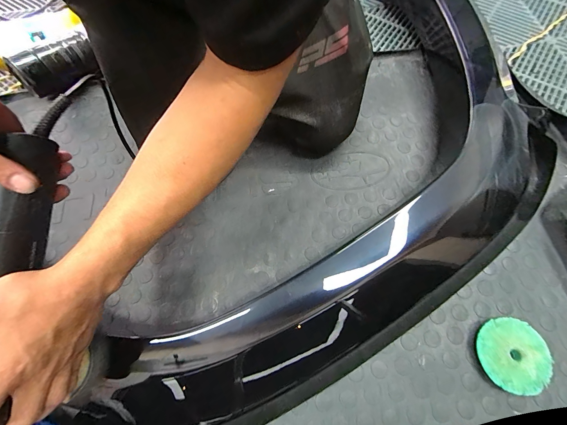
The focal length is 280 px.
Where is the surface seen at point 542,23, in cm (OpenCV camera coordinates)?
(61.4, -44.9, 65.9)

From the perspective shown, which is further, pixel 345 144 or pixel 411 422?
pixel 345 144

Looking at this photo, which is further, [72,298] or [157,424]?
[157,424]

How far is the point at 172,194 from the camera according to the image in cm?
24.3

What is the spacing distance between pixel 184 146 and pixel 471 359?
0.481 meters

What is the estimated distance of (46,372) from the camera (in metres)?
0.243

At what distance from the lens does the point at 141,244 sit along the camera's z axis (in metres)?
0.253

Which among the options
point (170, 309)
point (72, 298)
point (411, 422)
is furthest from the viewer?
point (170, 309)

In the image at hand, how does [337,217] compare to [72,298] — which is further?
[337,217]

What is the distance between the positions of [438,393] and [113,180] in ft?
2.174

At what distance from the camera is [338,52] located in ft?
1.297

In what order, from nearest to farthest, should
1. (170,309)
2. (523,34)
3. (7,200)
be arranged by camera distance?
(7,200) → (170,309) → (523,34)

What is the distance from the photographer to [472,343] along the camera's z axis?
0.410 meters

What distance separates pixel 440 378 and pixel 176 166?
0.450 meters

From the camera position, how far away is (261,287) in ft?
1.493

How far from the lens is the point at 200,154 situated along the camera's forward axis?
0.234 m

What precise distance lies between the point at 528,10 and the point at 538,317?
2.474 feet

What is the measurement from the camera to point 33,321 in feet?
0.739

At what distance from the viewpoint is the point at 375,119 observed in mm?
563

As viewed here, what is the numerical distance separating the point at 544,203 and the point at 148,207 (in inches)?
24.52

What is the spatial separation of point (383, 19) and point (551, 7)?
0.412 m

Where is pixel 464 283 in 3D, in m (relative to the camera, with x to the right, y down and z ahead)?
(0.293, 0.114, 0.448)

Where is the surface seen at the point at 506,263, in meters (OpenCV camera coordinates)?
(0.362, 0.084, 0.451)
